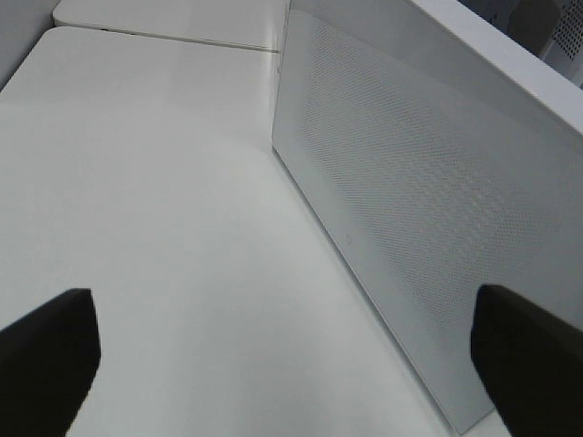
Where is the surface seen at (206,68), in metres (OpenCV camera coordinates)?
(-0.115, -0.204, 0.623)

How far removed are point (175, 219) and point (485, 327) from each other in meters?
0.369

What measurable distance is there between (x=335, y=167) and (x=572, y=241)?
0.216 meters

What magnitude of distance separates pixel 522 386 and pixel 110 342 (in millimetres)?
326

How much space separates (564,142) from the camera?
20.7cm

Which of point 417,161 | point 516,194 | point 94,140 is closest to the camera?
point 516,194

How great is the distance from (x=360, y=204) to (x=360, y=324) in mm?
102

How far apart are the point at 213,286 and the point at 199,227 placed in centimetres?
6.8

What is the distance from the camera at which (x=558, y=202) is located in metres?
0.218

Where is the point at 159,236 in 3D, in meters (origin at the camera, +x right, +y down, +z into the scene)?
(-0.122, 0.017, 0.433)

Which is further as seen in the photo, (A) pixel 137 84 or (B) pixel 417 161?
(A) pixel 137 84

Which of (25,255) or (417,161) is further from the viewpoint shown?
(25,255)

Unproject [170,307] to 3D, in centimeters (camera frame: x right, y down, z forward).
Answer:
(-9.9, 7.3, 38.7)

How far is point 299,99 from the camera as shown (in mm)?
439

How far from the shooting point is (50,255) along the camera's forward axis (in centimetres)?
40.5

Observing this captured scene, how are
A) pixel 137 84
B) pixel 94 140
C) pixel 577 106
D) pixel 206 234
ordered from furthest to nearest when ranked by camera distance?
pixel 137 84, pixel 94 140, pixel 206 234, pixel 577 106

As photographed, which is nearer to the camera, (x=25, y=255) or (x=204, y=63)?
(x=25, y=255)

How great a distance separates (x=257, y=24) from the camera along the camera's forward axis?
71.9cm

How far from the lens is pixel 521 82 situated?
22.0 cm

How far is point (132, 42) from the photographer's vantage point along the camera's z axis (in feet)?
2.100

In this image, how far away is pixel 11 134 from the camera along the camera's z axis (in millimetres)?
495

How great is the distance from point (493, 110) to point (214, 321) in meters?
0.262

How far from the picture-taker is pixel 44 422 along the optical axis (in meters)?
0.097
